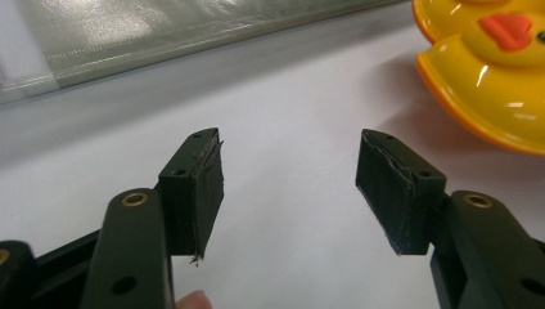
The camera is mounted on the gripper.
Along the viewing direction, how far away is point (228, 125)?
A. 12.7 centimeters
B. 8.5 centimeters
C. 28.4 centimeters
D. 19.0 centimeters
D.
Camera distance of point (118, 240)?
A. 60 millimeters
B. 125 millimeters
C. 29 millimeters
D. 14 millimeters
A.
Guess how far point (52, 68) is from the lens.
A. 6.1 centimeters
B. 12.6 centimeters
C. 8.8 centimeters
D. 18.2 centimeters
D.
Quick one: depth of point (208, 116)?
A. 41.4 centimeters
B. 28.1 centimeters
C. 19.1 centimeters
C.
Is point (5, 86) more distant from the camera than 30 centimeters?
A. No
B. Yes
A.
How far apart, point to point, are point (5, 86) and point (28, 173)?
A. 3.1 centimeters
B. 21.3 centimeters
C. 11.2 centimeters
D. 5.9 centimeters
D.
